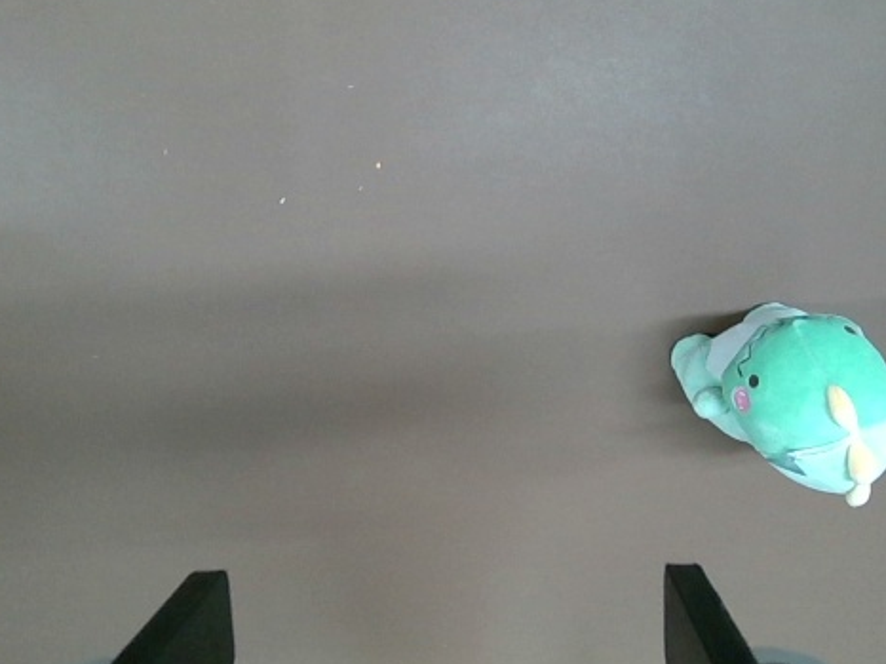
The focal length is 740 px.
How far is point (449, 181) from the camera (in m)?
0.58
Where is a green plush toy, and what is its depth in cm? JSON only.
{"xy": [789, 381], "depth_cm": 43.8}
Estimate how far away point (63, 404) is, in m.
0.61
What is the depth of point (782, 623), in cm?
66.0
